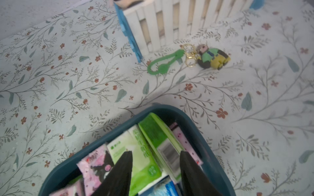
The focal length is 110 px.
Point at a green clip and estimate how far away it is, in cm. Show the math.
Location: (163, 65)
Endpoints: (147, 72), (181, 57)
Size in the image = √((181 - 147)² + (72 - 57)²) = 37 px
Actual size ≈ 8.2 cm
Depth = focal length × actual size / size in the image = 110 × 8.2 / 37 = 24.4 cm
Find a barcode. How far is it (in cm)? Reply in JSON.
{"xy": [170, 154], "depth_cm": 12.6}
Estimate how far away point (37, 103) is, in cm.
28.9
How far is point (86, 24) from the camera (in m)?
0.34
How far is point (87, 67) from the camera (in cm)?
29.4
